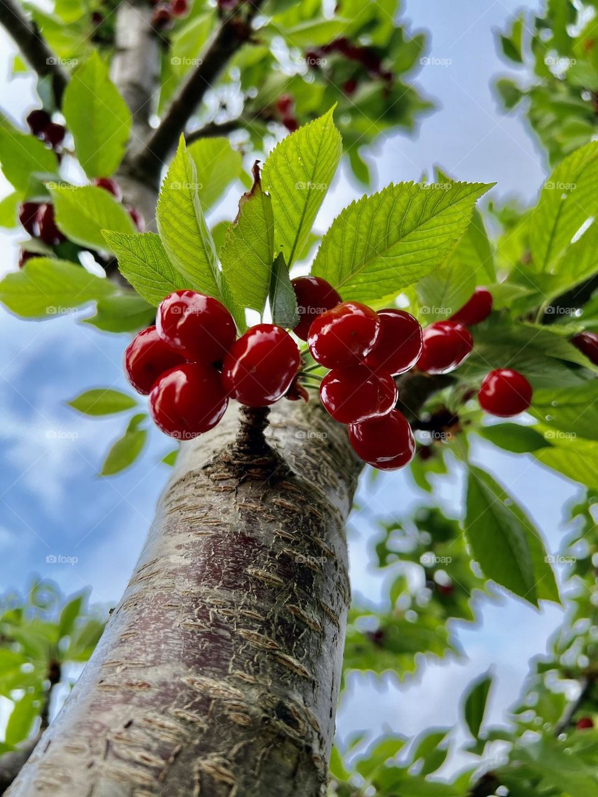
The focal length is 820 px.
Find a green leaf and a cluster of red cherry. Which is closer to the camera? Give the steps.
Green leaf: pixel (393, 238), depth ≈ 24.7 cm
Cluster of red cherry: pixel (47, 220), depth ≈ 41.5 cm
Compare the depths: 24.7 < 41.5
Closer: green leaf
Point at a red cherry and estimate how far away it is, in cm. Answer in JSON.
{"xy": [261, 366], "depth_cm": 22.7}
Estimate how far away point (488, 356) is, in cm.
34.1
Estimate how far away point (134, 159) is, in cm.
55.6
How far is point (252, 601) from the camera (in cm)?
21.6
